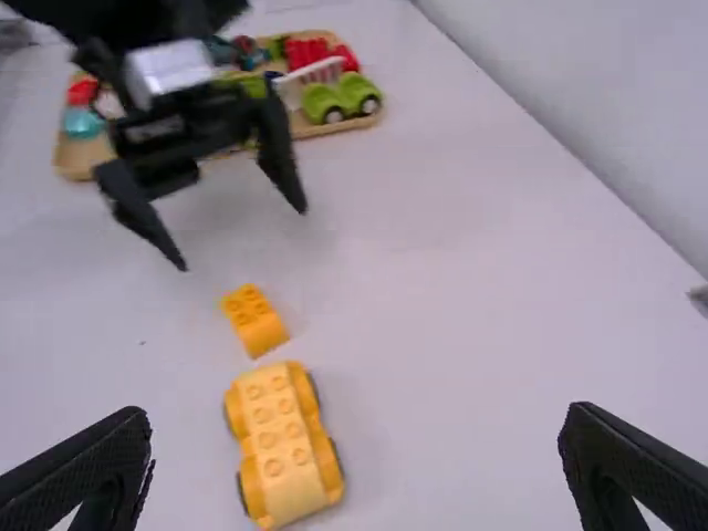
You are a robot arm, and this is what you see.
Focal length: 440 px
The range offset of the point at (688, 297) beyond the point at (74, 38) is 2.8 inches.
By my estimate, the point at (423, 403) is 12.1 inches from the camera.
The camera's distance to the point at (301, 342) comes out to 13.4 inches.
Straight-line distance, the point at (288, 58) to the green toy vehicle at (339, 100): 5.3 inches.
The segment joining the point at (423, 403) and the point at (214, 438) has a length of 5.8 inches.
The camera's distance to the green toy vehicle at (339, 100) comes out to 20.1 inches.
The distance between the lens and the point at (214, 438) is 11.5 inches.
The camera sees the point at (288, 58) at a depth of 23.0 inches.
